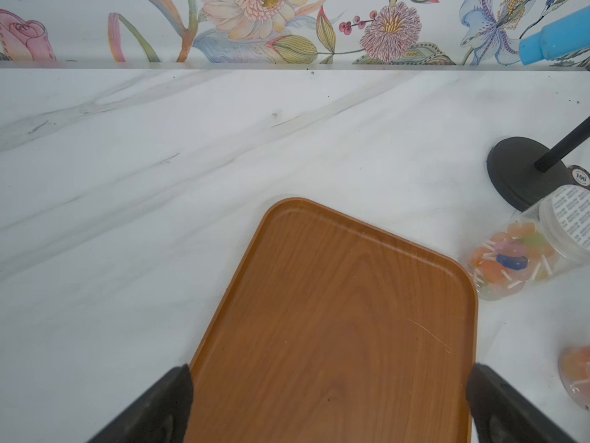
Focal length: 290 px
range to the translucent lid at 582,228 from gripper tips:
206 millimetres
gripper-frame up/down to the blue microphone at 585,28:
up by 115 millimetres
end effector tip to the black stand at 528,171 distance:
378 millimetres
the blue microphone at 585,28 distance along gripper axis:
239 millimetres
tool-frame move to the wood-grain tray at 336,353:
right by 5 millimetres, down by 116 millimetres and forward by 107 millimetres
